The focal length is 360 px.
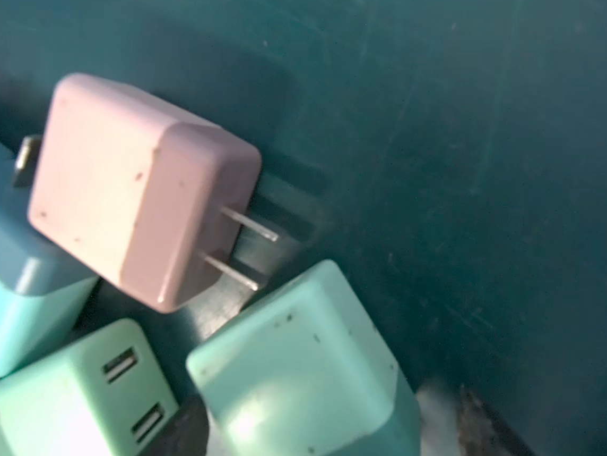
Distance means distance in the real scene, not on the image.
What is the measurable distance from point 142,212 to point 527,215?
0.090 meters

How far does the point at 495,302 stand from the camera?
88 mm

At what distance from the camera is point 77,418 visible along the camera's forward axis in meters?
0.099

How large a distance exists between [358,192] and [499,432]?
62 mm

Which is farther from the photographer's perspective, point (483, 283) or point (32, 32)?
point (32, 32)

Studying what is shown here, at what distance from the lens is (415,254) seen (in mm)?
92

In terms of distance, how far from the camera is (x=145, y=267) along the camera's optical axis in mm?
84

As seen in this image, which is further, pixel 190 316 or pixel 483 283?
pixel 190 316

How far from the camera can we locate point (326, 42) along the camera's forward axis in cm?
9.0

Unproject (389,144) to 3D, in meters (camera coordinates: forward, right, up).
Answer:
(0.090, 0.022, 0.020)

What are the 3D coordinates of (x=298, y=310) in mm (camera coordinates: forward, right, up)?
(77, -1, -16)

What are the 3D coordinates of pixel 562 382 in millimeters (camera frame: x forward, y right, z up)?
(86, 65, -36)

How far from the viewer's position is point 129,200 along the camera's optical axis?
0.083 metres

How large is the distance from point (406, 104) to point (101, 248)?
0.262ft

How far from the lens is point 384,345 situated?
0.290 ft

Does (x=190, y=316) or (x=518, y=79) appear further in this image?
(x=190, y=316)

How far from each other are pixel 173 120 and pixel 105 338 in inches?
2.51

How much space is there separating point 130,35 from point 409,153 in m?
0.086

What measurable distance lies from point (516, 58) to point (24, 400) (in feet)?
0.493

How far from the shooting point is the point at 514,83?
0.080 m

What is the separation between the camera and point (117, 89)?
0.277 ft
